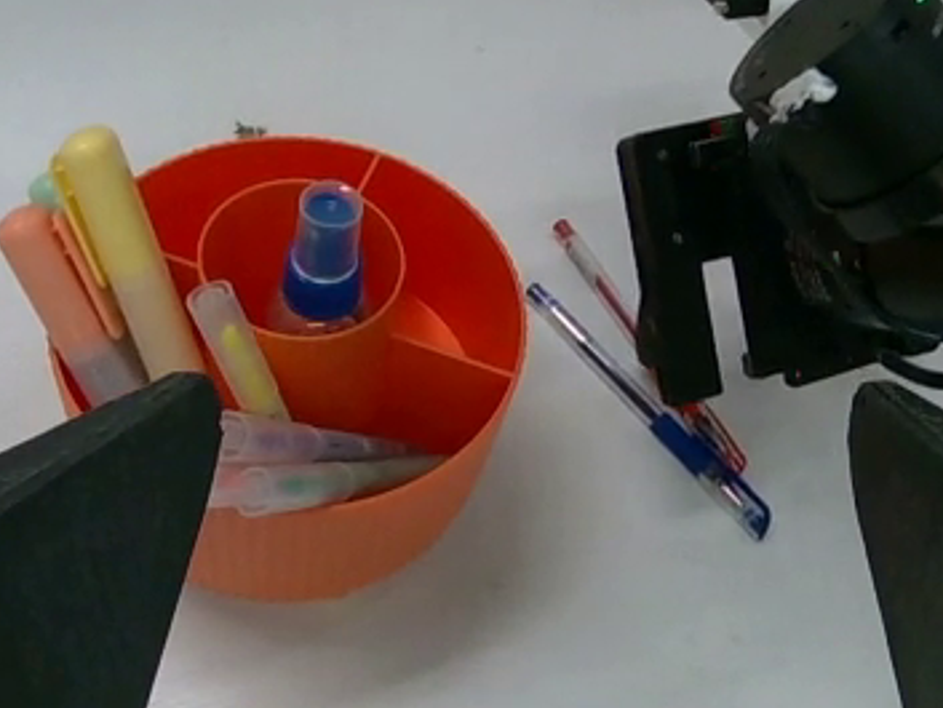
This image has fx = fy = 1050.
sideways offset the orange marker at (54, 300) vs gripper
left: 14 centimetres
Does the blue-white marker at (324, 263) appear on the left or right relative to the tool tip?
left
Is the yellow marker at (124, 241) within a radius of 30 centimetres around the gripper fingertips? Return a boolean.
true
